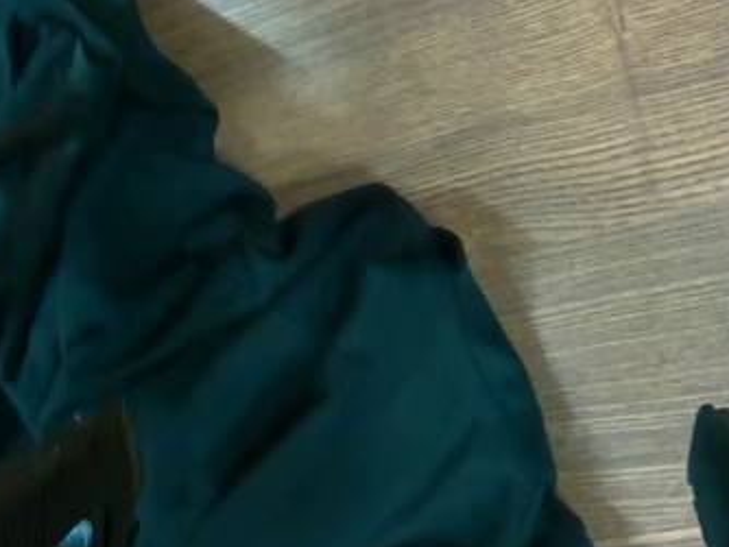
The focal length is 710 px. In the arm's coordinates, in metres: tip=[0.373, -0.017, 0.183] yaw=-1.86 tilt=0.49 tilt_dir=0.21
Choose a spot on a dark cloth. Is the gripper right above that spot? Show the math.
Dark cloth: pixel (293, 343)
Going straight down, the gripper lands at: (552, 267)
Gap right in the image ≈ -0.106 m
Gap up in the image ≈ -0.035 m
Image right, in the arm's axes = (cos(yaw), sin(yaw)) = (cos(-1.86), sin(-1.86)) = (-0.285, -0.958)
Image up, in the arm's axes = (-sin(yaw), cos(yaw)) = (0.958, -0.285)
Move = gap right × image right + gap up × image up = -0.106 × (-0.285, -0.958) + (-0.035) × (0.958, -0.285) = (-0.003, 0.112) m
New position = tip + move = (0.373, -0.017) + (-0.003, 0.112) = (0.370, 0.095) m
Length of the move = √((-0.003)² + 0.112²) = 0.112 m
Lined up (within 0.02 m)? 0.112 ≥ 0.02, so no
